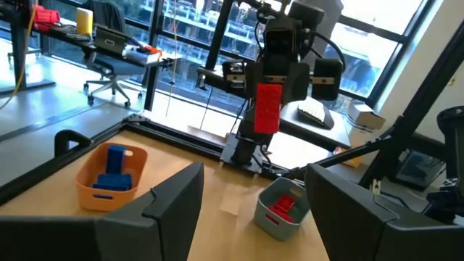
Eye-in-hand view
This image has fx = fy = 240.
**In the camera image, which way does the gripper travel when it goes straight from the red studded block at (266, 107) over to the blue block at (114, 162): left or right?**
left

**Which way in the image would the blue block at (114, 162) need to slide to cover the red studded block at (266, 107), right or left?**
right

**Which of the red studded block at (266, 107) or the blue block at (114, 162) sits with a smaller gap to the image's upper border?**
the red studded block

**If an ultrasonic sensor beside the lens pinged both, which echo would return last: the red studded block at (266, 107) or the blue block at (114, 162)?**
the blue block

